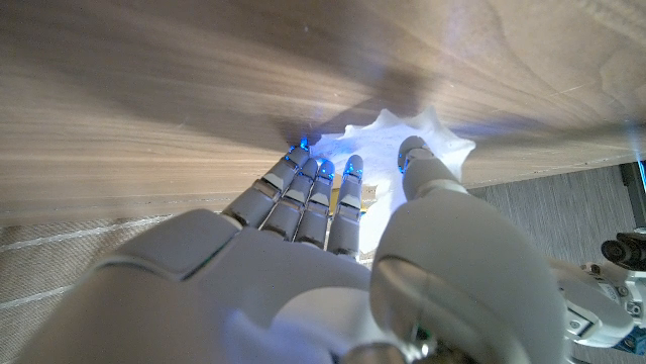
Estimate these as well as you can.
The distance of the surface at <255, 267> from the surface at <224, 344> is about 17 mm.
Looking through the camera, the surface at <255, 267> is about 63 mm away.
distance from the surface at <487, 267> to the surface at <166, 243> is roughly 80 mm
